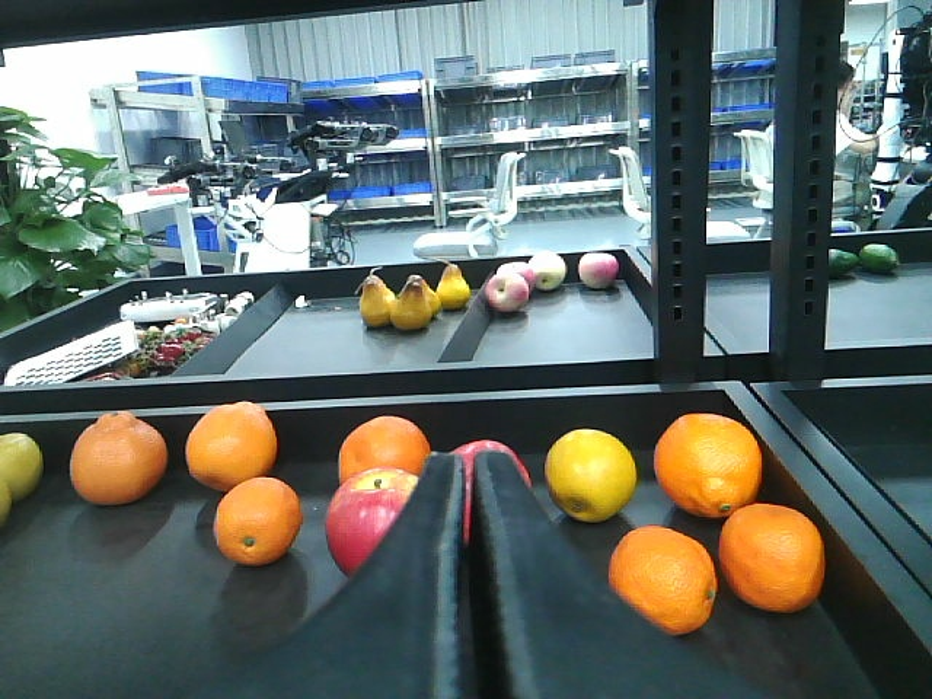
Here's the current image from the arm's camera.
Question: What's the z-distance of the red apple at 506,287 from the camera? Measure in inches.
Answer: 53.5 in.

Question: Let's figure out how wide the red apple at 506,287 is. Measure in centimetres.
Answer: 7.7 cm.

